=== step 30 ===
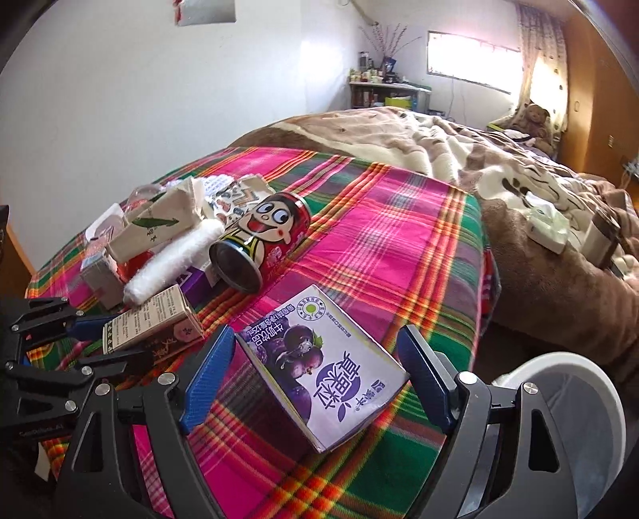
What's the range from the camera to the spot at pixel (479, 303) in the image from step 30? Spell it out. seventeen centimetres
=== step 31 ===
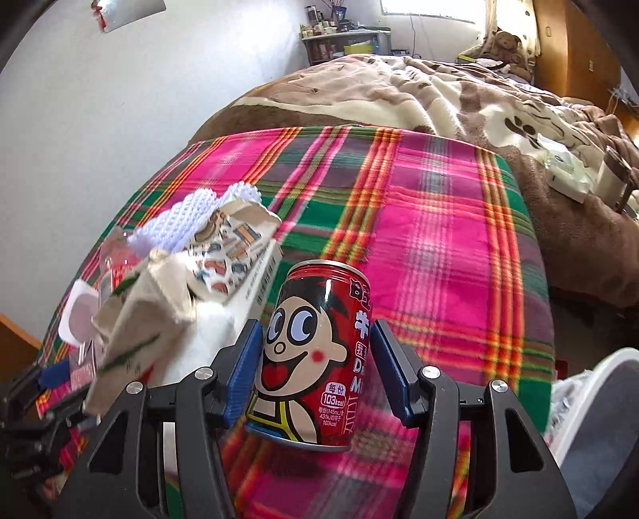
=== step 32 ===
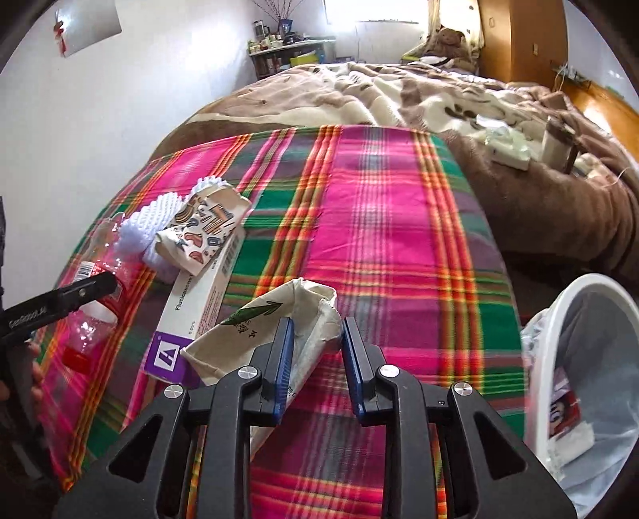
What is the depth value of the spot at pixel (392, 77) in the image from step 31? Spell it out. sixty-seven centimetres
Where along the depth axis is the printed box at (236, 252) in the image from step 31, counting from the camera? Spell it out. fifteen centimetres
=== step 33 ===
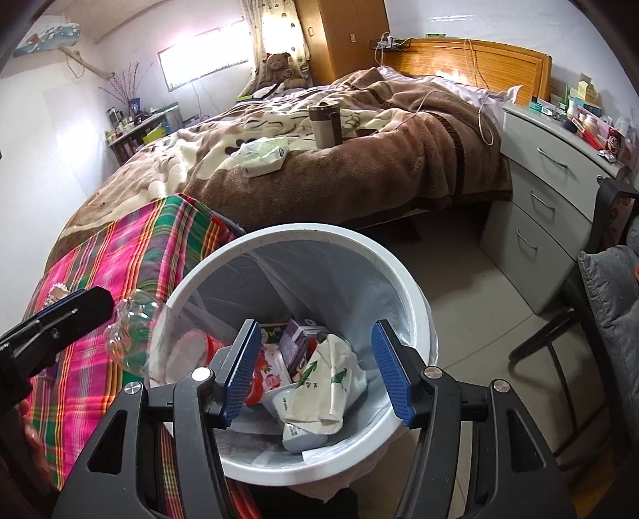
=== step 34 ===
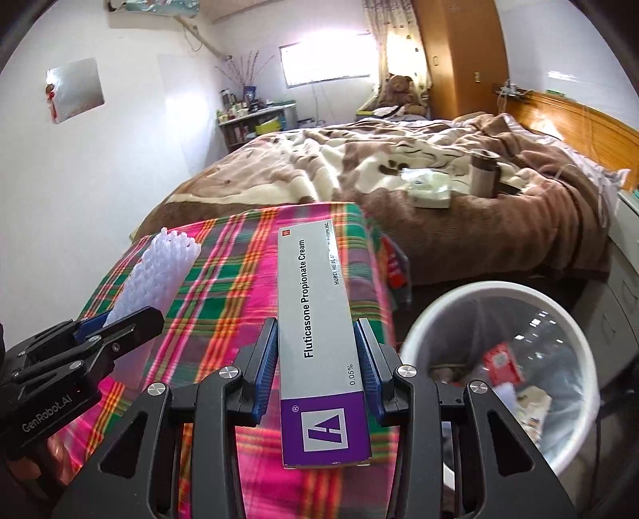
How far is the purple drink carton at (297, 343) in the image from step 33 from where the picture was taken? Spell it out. twenty-eight centimetres
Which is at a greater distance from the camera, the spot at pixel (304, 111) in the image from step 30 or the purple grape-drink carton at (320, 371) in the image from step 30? the spot at pixel (304, 111) in the image from step 30
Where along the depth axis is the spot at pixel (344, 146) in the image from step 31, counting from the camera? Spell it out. twenty-seven centimetres
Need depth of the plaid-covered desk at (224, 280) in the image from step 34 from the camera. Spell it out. thirty-four centimetres
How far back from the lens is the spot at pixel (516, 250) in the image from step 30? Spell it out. thirty-four centimetres
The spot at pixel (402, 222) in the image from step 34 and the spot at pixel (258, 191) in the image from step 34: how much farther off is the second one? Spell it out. twenty centimetres
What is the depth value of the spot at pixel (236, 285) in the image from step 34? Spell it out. thirty-two centimetres
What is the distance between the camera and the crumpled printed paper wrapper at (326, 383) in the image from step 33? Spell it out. twenty-one centimetres
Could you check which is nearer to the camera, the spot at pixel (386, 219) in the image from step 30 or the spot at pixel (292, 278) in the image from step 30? the spot at pixel (292, 278) in the image from step 30
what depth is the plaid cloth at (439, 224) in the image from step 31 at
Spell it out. eighteen centimetres
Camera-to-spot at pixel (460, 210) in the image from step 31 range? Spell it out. eighteen centimetres
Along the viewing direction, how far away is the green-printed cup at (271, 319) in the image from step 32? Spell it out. twelve centimetres
